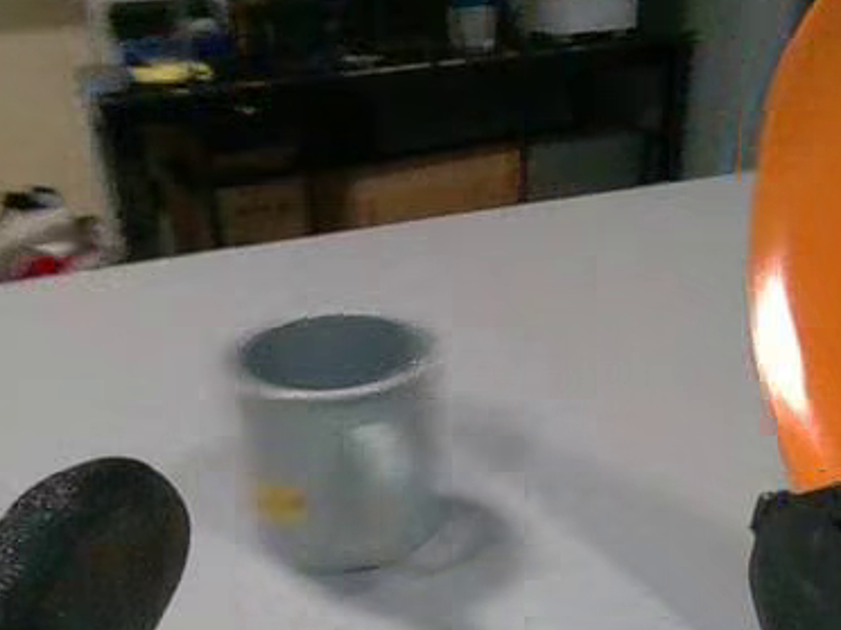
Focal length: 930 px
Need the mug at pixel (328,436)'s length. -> 10.7 cm
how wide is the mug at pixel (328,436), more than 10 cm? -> no
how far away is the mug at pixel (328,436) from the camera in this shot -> 32.0 cm
